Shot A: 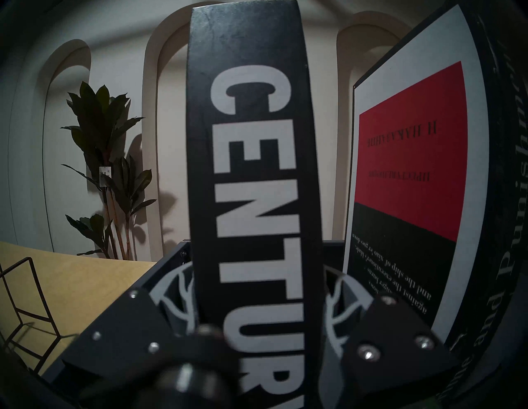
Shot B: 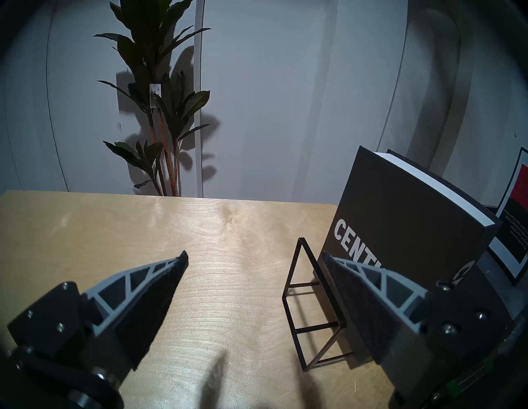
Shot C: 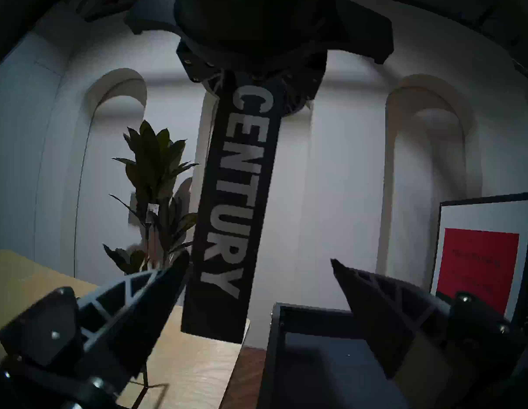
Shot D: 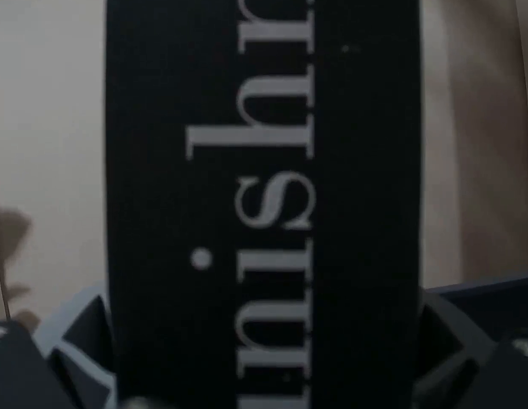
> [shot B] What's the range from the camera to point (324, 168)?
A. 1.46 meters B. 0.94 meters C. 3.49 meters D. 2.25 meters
A
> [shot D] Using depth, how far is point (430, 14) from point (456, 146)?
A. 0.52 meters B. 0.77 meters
A
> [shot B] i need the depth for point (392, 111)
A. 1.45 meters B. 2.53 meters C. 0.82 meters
A
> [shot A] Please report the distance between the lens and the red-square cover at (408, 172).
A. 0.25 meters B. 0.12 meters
B
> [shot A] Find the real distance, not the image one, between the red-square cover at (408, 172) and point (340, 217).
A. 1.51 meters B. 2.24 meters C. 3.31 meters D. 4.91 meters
A
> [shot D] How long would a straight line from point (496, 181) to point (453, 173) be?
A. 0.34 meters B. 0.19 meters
B
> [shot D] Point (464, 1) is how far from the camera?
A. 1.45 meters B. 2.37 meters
A
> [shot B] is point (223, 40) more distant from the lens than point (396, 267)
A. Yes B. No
A
